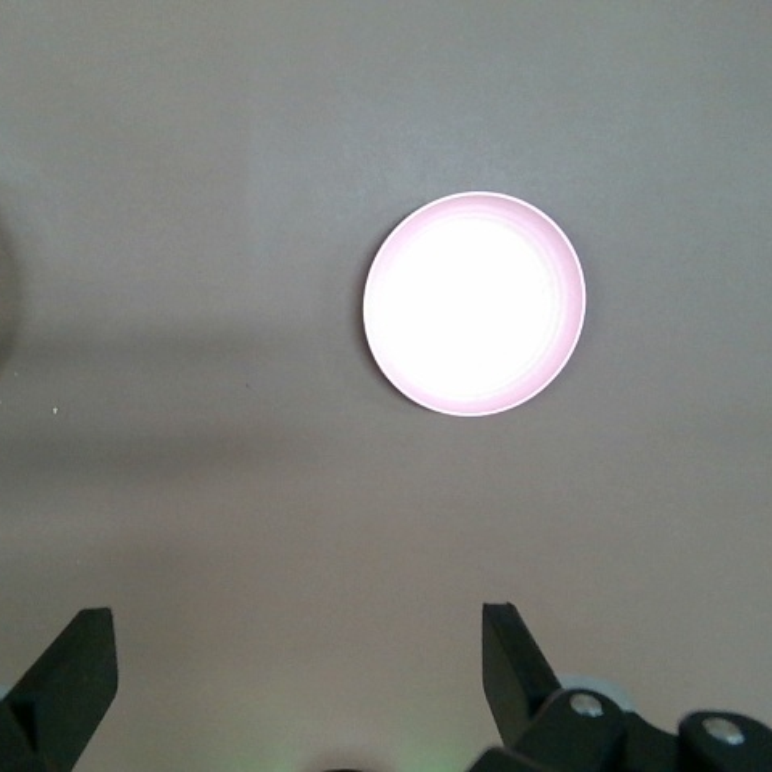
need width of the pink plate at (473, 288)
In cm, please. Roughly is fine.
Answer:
Roughly 20 cm
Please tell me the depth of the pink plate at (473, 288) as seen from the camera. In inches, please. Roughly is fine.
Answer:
Roughly 22 in
